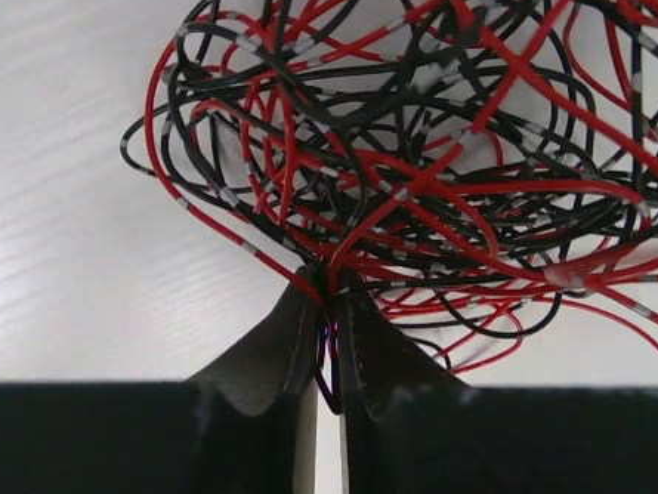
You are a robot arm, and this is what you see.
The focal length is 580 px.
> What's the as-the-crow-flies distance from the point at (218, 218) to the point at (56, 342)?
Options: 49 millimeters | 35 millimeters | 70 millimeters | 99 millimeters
70 millimeters
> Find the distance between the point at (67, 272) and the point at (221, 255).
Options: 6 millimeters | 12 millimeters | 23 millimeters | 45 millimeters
45 millimeters
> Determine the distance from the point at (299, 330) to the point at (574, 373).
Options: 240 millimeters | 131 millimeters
131 millimeters
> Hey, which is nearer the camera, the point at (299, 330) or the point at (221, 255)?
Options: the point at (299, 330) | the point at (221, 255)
the point at (299, 330)
